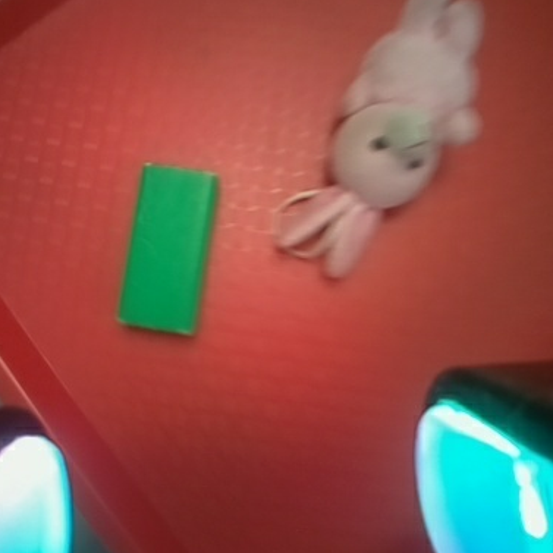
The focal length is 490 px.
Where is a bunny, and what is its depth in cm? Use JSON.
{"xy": [405, 107], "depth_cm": 16.1}
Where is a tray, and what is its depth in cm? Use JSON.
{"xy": [238, 452], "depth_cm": 18.9}
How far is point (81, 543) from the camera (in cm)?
18.9
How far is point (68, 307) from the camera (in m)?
0.19
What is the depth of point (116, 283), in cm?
19.4
